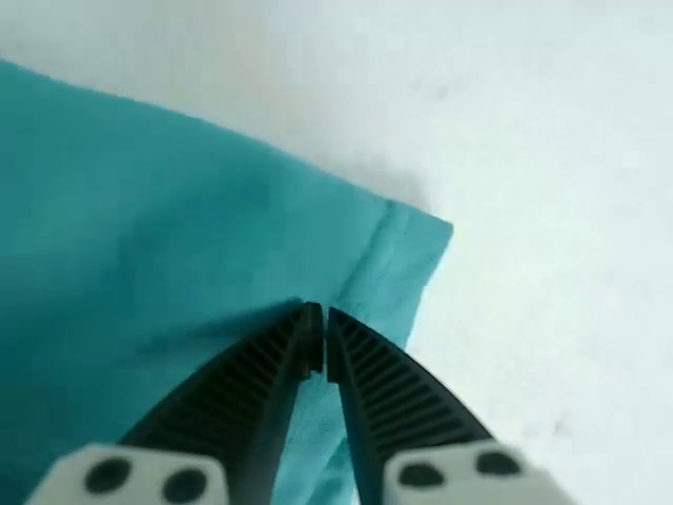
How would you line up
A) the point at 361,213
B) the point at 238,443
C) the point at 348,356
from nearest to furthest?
the point at 238,443 → the point at 348,356 → the point at 361,213

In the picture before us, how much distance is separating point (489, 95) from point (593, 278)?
0.069 meters

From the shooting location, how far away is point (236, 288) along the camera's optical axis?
13.5cm

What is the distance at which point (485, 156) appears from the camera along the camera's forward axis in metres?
0.151

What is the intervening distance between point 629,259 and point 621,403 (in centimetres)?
5.0

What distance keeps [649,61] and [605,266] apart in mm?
67

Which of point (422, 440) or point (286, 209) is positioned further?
point (286, 209)

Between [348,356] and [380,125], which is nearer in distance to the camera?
[348,356]

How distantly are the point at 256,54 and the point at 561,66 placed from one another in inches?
3.74

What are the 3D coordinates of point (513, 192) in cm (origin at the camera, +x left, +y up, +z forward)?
(-5.4, 2.0, 15.3)

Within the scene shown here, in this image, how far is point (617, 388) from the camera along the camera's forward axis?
16.3 centimetres

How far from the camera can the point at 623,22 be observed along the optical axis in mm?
150

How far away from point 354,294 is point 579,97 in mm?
95

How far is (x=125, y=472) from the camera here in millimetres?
73

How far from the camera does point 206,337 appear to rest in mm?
137

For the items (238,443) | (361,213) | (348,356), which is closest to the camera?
(238,443)

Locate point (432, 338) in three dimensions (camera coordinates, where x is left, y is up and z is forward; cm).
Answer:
(-2.8, -2.8, 15.5)

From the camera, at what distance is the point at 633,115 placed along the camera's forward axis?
0.504ft

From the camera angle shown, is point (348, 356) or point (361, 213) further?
point (361, 213)

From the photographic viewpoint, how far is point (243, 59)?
0.141 metres

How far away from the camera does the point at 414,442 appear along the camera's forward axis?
0.085 meters

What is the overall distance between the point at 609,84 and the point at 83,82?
161 millimetres

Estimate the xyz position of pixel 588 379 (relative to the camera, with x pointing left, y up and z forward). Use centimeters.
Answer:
(-8.2, -4.3, 16.2)
